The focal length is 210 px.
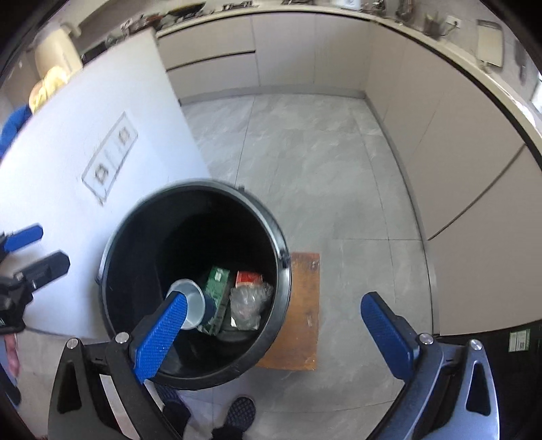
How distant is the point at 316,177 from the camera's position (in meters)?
1.048

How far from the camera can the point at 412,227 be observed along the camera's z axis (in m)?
0.895

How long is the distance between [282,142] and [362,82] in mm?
942

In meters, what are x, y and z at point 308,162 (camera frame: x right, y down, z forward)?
(0.195, -0.390, 1.097)

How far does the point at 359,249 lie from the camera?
34.49 inches

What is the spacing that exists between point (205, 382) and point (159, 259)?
22.5 cm

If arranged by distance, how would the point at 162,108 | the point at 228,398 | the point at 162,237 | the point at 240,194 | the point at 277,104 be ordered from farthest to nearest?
the point at 277,104, the point at 228,398, the point at 162,108, the point at 162,237, the point at 240,194

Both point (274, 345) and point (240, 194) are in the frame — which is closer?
point (240, 194)

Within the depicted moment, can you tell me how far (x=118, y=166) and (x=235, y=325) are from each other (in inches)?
15.78

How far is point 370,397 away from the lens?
597mm

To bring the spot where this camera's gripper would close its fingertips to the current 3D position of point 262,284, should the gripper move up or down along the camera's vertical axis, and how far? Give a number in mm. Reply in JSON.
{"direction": "down", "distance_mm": 55}

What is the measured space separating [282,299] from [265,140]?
119.6 centimetres

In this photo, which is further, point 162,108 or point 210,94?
point 210,94

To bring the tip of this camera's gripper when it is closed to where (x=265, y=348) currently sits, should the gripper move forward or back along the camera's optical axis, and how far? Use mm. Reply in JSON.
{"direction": "forward", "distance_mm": 33}

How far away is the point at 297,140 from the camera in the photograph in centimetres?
117.7

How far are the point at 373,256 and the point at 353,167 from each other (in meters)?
0.522

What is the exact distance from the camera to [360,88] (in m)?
1.290

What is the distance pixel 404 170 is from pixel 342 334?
2.999 ft

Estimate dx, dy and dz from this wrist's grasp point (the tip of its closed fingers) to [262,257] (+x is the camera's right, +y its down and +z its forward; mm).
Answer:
(-18, 4, 207)

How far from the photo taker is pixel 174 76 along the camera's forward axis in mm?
1222

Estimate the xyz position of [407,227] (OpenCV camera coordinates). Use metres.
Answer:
(0.683, -0.025, 0.896)

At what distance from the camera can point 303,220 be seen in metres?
0.951

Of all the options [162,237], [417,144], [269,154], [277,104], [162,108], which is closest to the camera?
[162,237]

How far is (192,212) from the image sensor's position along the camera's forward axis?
28.1cm

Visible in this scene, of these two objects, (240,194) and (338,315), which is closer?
(240,194)

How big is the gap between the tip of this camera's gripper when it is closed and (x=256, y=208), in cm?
10.8

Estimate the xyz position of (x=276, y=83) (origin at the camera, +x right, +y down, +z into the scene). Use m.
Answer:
(0.026, -1.202, 1.359)
